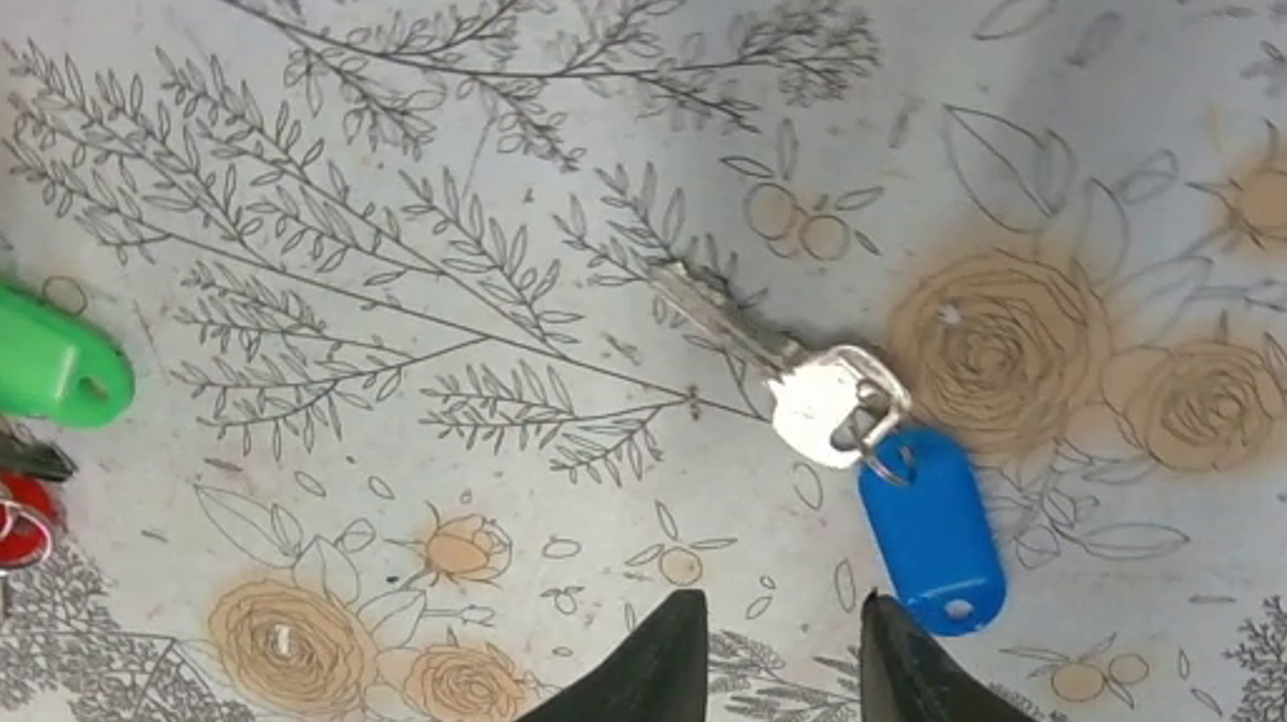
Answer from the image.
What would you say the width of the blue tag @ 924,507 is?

It's about 21 mm across.

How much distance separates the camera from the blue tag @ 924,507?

It's 190 mm away.

